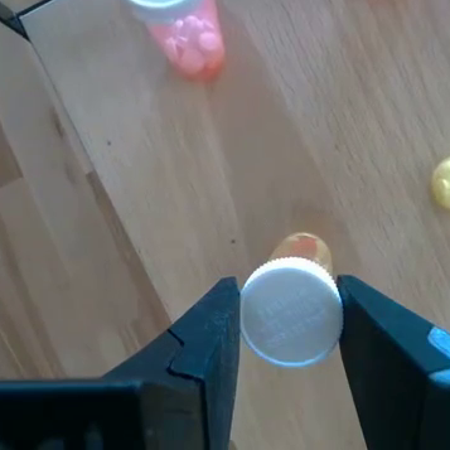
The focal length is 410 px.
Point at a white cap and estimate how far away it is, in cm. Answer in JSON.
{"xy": [290, 294], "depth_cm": 9.9}
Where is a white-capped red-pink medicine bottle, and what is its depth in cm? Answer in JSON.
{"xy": [196, 52], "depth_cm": 15.0}
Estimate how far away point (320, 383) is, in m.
0.165
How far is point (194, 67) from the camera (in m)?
0.156
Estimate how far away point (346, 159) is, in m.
0.165
